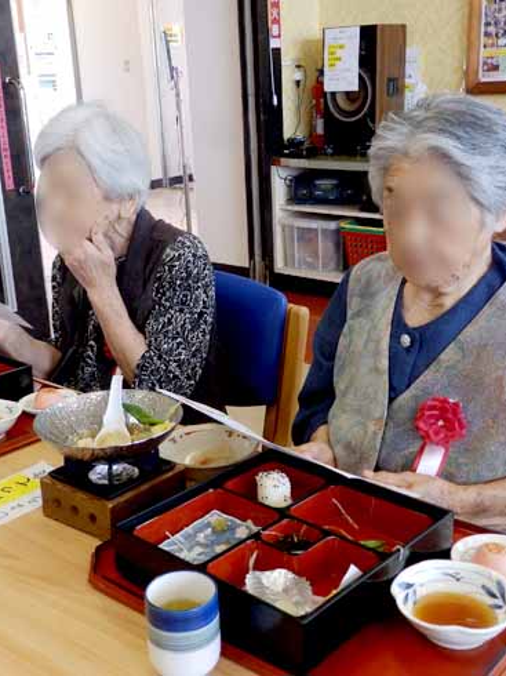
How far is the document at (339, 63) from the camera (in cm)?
420.0
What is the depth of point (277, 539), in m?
0.88
